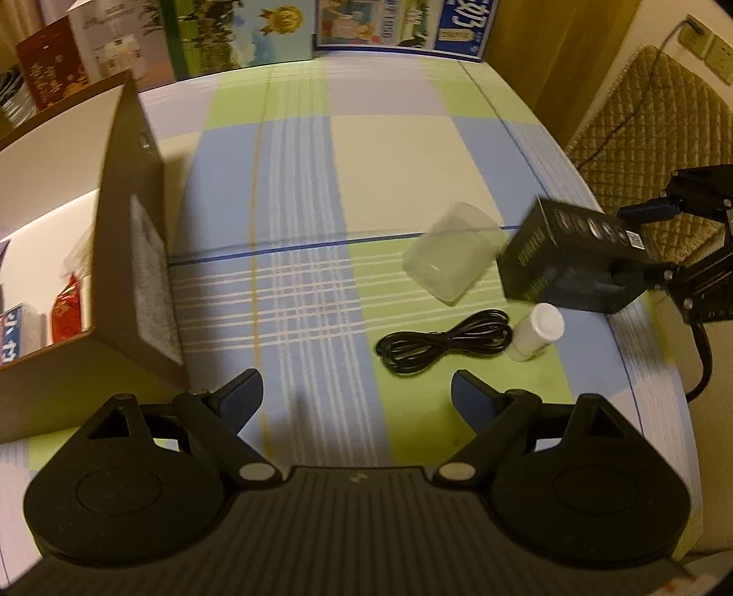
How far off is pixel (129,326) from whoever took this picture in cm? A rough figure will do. 13 centimeters.
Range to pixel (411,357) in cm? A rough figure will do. 21 centimeters.
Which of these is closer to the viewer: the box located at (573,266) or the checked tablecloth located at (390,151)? The box.
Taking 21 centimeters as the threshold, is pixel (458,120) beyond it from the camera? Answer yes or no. Yes.
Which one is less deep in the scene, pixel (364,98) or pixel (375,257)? Pixel (375,257).
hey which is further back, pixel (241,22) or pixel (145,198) Pixel (241,22).
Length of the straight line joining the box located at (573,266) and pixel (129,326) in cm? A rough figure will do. 26 centimeters.
